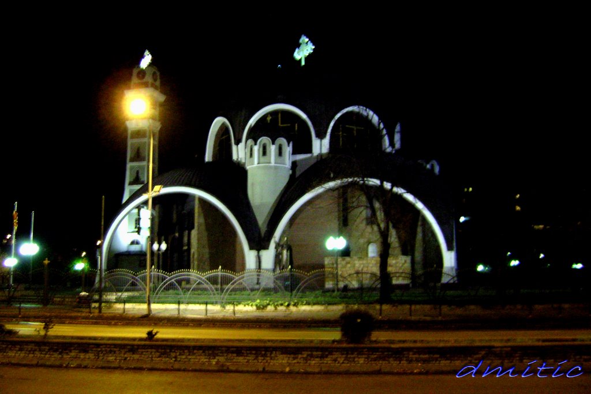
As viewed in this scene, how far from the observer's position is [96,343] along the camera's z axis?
10406 millimetres

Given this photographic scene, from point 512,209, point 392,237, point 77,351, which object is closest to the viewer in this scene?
point 77,351

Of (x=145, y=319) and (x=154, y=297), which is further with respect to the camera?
(x=154, y=297)

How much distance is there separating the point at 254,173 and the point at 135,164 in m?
12.5

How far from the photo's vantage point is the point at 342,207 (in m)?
34.7

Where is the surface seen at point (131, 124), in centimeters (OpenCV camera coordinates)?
(-1259, -558, 4400)

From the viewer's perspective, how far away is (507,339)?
1123cm

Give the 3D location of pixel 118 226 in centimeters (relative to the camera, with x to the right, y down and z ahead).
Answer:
(-1109, 187, 3584)

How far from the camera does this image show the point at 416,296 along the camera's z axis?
24.4m

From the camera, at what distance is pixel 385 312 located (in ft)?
66.8

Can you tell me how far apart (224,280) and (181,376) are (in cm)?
1643

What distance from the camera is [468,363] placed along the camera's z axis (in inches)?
379

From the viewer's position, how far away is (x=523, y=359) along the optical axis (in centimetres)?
962

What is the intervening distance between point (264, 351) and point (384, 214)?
1580 centimetres

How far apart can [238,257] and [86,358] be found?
25.2m

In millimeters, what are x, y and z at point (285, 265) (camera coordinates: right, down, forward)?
(-570, 3846, 32406)

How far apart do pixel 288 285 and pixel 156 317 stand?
747cm

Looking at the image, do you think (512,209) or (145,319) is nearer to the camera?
(145,319)

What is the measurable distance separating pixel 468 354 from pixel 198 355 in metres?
4.64

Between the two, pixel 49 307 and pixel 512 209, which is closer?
pixel 49 307

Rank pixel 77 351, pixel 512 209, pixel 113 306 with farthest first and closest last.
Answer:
pixel 512 209 → pixel 113 306 → pixel 77 351

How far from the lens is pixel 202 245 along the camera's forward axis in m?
36.9

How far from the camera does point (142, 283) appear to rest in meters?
24.3
